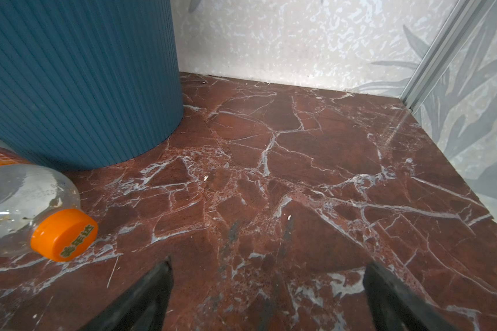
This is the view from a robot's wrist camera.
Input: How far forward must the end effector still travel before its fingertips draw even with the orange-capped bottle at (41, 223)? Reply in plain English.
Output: Estimated 3.9 cm.
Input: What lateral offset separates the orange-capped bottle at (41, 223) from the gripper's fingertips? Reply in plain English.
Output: 14.9 cm to the left to line up with the orange-capped bottle at (41, 223).
